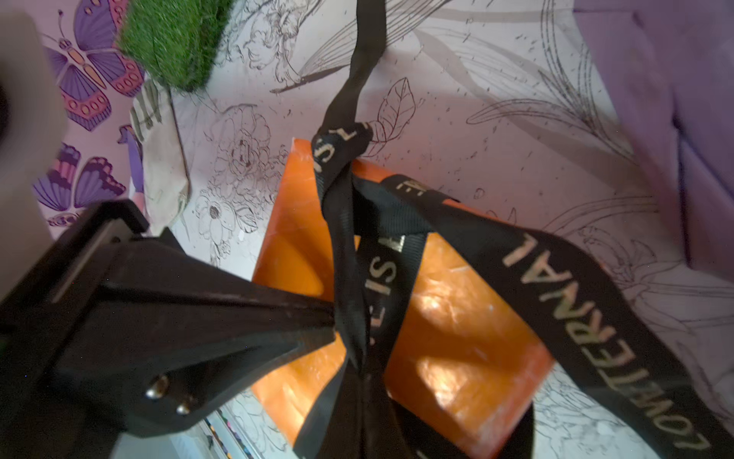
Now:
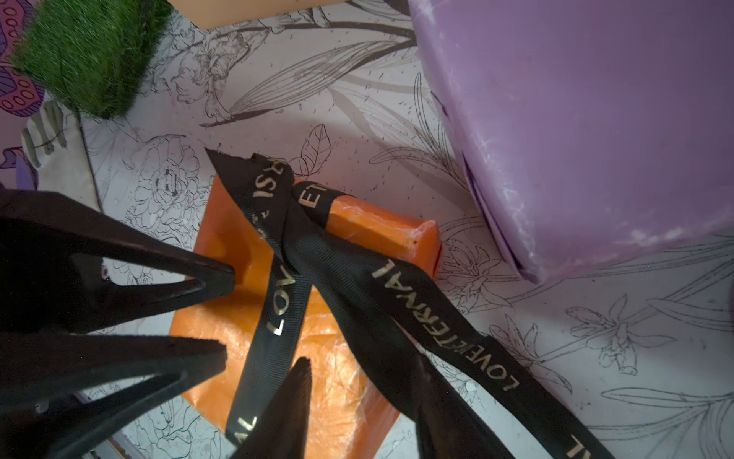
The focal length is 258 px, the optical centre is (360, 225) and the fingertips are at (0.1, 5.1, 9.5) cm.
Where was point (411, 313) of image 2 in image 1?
[562, 329]
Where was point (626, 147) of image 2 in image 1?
out of view
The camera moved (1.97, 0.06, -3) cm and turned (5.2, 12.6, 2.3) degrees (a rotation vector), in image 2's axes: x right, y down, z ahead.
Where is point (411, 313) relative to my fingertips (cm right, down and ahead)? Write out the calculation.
Match in image 1: (562, 329)
Lens distortion: small
With the camera's turn undone = (562, 329) rotated by (-5.2, -12.6, -2.3) degrees = (492, 335)
Shift in x = 492 - 411 = 81 px
Pixels from centre = 492 - 360 = 132 px
Depth = (focal length · move right - pixels from centre · move ahead) / shift = (258 · 1.97 - 132 · (-3)) / 81 = (508.26 - (-396)) / 81 = 904.26 / 81 = 11.2 cm
Right of the camera ≈ 2.2 cm
Down from the camera ≈ 3.6 cm
Offset = (right, down, depth) - fingertips = (2.2, 3.6, 11.2) - (0.1, 5.1, 9.5) = (2.1, -1.5, 1.7) cm
Between the fingers? no
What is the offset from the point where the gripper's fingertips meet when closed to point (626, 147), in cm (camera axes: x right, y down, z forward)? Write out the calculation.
Match in image 1: out of view, so can't triangulate
Depth ≈ 8.5 cm
Right of the camera ≈ 8.8 cm
Down from the camera ≈ -2.4 cm
Offset = (right, down, depth) - fingertips = (8.8, -2.4, 8.5) - (0.1, 5.1, 9.5) = (8.7, -7.5, -1.0) cm
Between the fingers? no
